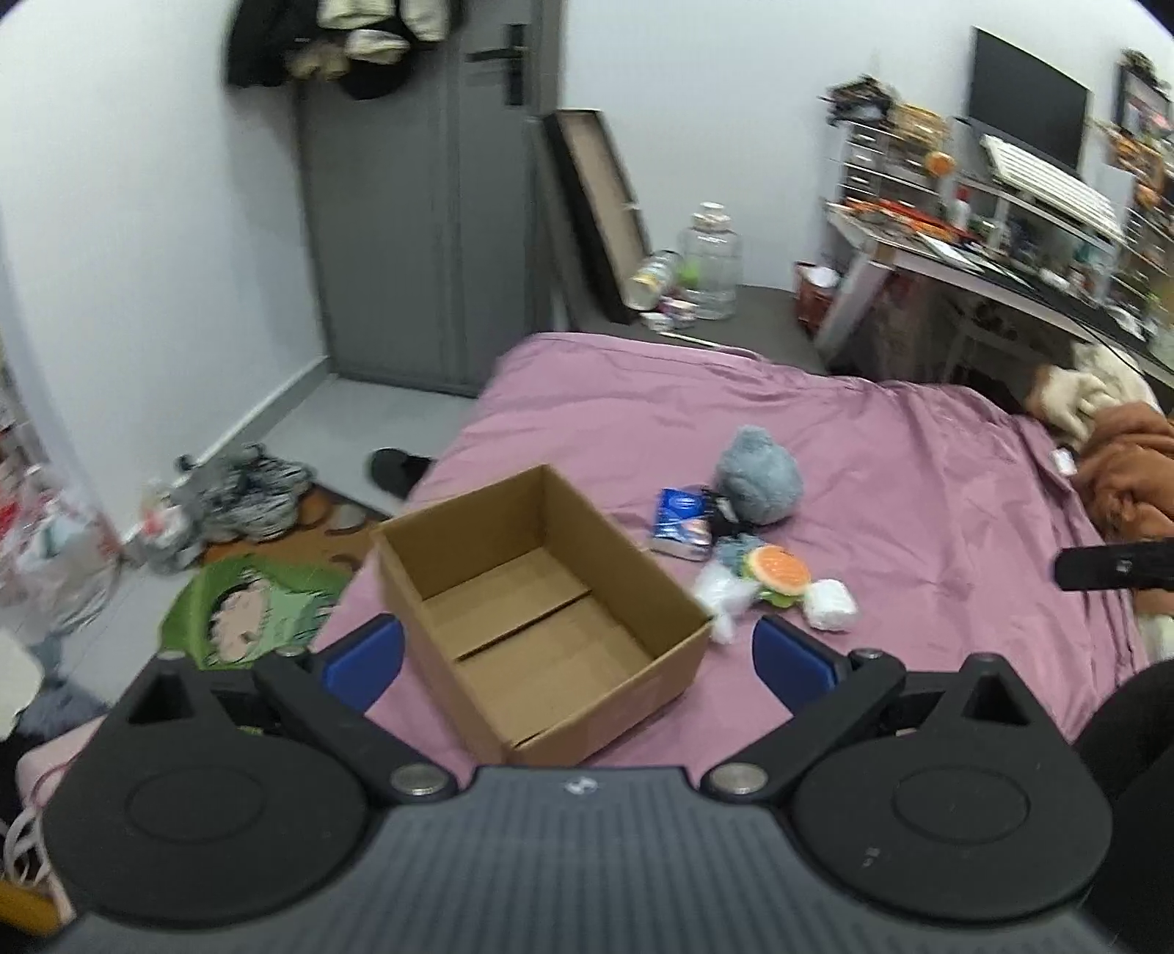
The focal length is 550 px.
**Question:** The blue tissue pack width?
**Answer:** 5.3 cm

**Question:** Find the distance between the pink bedsheet at 939,505 and the blue tissue pack at 679,528.
**Answer:** 32.3 cm

